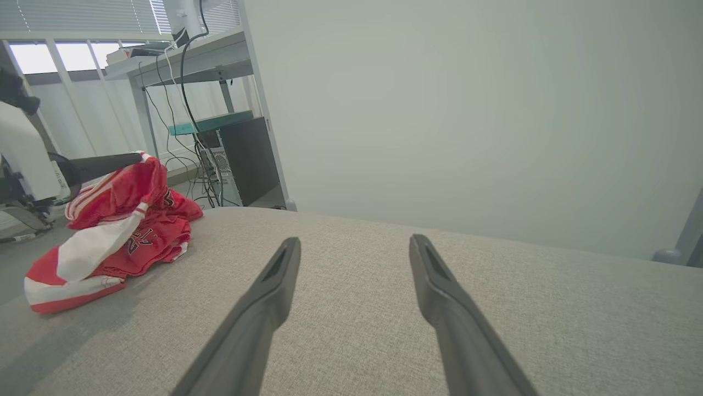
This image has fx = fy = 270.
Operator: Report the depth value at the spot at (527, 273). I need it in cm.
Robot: The spot at (527, 273) sits about 27.3 cm away.
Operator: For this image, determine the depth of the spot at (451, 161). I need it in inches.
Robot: The camera is 23.6 in from the spot at (451, 161).
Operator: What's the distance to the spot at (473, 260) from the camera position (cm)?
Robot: 30.5 cm, roughly.
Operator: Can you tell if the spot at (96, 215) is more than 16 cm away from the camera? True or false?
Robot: true
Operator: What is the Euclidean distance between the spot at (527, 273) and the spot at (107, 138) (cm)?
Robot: Estimated: 249.8 cm.
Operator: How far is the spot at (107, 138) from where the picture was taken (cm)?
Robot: It's roughly 181.8 cm from the lens.
